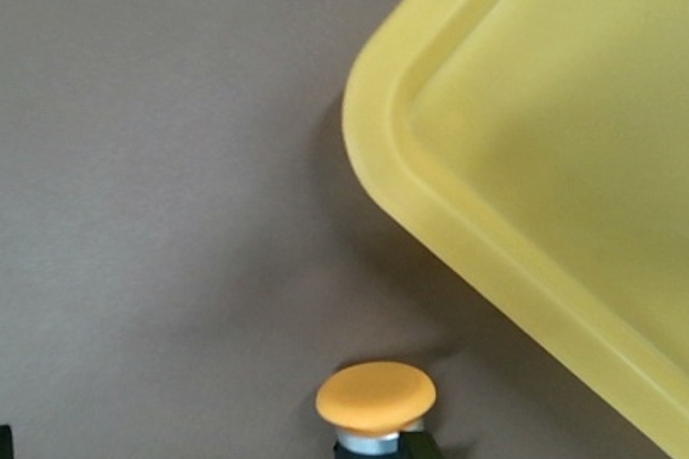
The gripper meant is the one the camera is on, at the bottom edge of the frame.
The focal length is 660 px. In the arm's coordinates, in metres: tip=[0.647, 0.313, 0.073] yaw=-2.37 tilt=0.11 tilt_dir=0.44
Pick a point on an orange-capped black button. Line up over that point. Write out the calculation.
Orange-capped black button: pixel (378, 451)
Where the gripper would land: (247, 353)
Gap right in the image ≈ 0.045 m
Gap up in the image ≈ -0.024 m
Image right, in the arm's axes = (cos(yaw), sin(yaw)) = (cos(-2.37), sin(-2.37)) = (-0.717, -0.697)
Image up, in the arm's axes = (-sin(yaw), cos(yaw)) = (0.697, -0.717)
Move = gap right · image right + gap up · image up = 0.045 · (-0.717, -0.697) + (-0.024) · (0.697, -0.717) = (-0.049, -0.014) m
Goal = tip + move = (0.647, 0.313) + (-0.049, -0.014) = (0.598, 0.299) m
Distance to move = √((-0.049)² + (-0.014)²) = 0.051 m
Lined up before the move (within 0.02 m)? 0.051 ≥ 0.02, so no
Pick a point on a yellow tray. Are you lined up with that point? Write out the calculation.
Yellow tray: pixel (591, 136)
Where the gripper would land: (247, 353)
Gap right in the image ≈ 0.118 m
Gap up in the image ≈ 0.078 m
Image right, in the arm's axes = (cos(yaw), sin(yaw)) = (cos(-2.37), sin(-2.37)) = (-0.717, -0.697)
Image up, in the arm's axes = (-sin(yaw), cos(yaw)) = (0.697, -0.717)
Move = gap right · image right + gap up · image up = 0.118 · (-0.717, -0.697) + 0.078 · (0.697, -0.717) = (-0.030, -0.138) m
Goal = tip + move = (0.647, 0.313) + (-0.030, -0.138) = (0.617, 0.175) m
Distance to move = √((-0.030)² + (-0.138)²) = 0.141 m
Lined up (within 0.02 m)? 0.141 ≥ 0.02, so no
